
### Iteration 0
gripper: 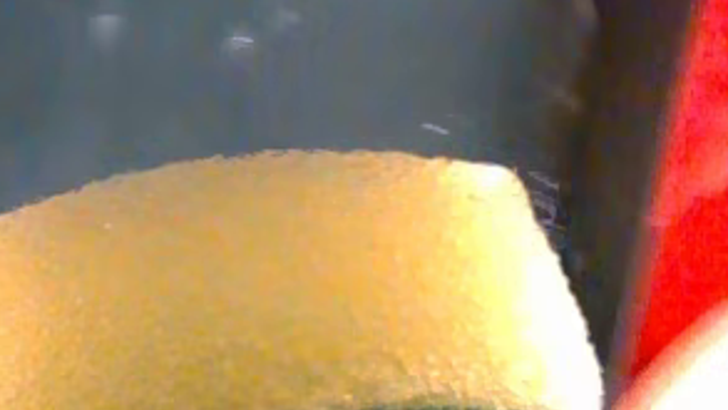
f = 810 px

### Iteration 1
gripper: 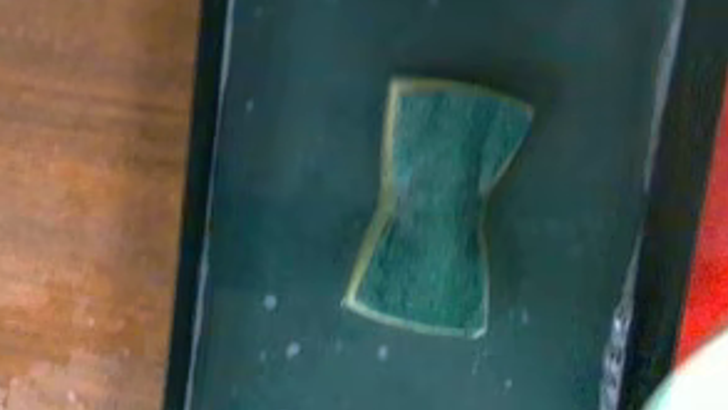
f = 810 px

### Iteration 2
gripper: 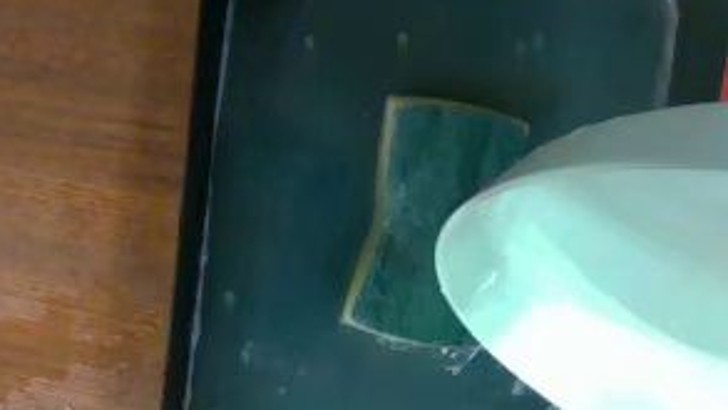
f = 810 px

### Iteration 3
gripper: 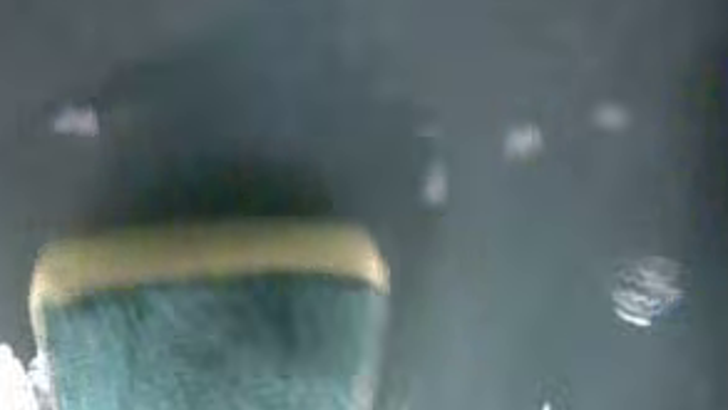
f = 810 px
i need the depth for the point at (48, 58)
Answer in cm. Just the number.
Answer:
12.8
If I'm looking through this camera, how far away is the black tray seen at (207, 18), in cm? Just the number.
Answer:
13.1
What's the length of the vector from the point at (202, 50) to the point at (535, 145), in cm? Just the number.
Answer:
5.8
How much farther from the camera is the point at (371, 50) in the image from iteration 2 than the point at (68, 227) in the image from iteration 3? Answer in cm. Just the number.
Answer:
20.1
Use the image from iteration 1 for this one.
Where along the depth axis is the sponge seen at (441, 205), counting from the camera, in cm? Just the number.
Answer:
33.4
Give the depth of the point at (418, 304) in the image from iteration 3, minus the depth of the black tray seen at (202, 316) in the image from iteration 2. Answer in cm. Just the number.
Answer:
-18.8
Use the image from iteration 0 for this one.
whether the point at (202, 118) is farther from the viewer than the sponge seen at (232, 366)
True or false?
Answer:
true
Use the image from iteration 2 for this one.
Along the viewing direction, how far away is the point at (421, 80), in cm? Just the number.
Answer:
33.4
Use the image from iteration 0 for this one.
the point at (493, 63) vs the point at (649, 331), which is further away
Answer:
point at (649, 331)
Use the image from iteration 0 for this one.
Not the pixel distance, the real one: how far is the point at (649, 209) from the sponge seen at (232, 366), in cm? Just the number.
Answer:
12.7
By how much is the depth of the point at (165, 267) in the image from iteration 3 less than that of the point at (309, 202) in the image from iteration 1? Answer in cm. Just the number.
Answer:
21.3
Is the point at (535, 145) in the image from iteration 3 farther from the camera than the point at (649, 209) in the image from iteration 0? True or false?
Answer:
false
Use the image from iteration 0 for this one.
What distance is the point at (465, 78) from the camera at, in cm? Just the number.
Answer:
17.9
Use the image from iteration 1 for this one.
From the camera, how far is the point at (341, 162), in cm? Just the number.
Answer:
33.2
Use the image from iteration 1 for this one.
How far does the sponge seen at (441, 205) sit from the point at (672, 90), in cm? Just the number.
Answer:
9.8
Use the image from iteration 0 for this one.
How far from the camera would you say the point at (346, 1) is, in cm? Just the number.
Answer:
16.7
